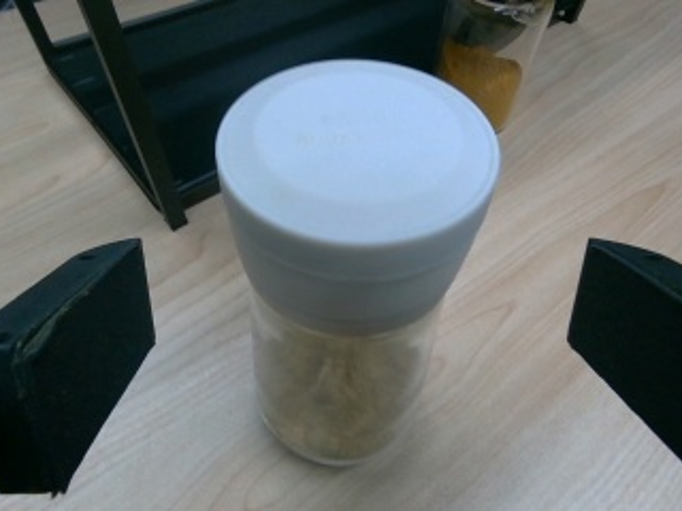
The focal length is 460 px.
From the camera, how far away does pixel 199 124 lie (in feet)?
0.934

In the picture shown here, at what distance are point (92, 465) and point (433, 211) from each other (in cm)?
15.5

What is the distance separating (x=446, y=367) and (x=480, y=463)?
38 mm

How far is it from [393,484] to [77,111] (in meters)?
0.300

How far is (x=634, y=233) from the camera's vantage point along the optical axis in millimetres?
251

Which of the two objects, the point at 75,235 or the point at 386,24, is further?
the point at 386,24

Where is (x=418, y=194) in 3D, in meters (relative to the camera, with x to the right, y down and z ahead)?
(0.016, -0.013, 0.097)

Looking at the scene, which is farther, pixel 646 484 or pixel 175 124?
pixel 175 124

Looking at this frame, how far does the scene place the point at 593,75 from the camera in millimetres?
351

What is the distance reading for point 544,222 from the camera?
0.822ft

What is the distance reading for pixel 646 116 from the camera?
32.1 centimetres

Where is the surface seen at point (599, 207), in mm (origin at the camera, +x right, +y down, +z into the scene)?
(144, -27, 262)

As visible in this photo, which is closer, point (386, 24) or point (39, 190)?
point (39, 190)

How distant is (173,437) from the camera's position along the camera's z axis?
0.563ft

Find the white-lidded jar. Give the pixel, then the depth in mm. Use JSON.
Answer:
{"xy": [352, 256], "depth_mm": 91}

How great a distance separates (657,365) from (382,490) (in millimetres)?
116

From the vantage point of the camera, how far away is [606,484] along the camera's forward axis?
171 millimetres

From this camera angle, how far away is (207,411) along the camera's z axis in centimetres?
17.8
